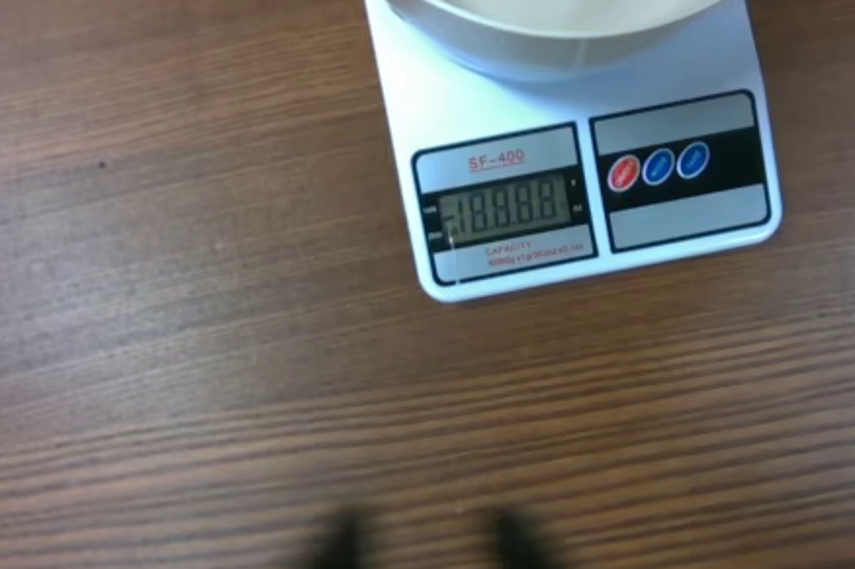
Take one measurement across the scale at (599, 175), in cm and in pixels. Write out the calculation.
Real size ≈ 15.0 cm
Edge pixels: (394, 143), (759, 74)
Size in pixels = √((759 − 394)² + (143 − 74)²) = 371 px
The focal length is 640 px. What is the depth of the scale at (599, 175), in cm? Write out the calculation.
Depth = focal length × real size / size in pixels = 640 × 15.0 / 371 = 25.9 cm
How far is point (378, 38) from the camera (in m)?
0.260
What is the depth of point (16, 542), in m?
0.274
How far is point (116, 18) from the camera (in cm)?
28.2
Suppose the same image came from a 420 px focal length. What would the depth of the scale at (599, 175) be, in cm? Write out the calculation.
Depth = focal length × real size / size in pixels = 420 × 15.0 / 371 = 17.0 cm
